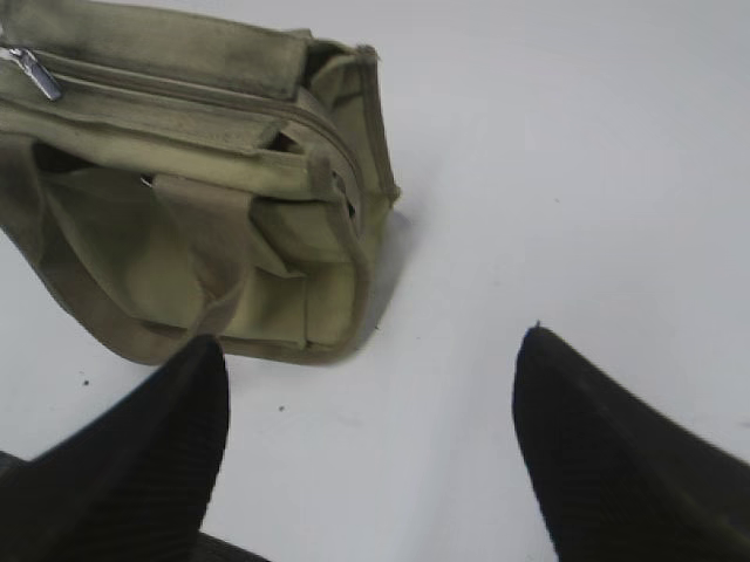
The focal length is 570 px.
> aim check on the bag at (196,176), tolerance 2 inches
True or false?
False
> Advance the TCP 4 inches along its approach direction: would it remain short of the bag at (196,176)? True or false?
True
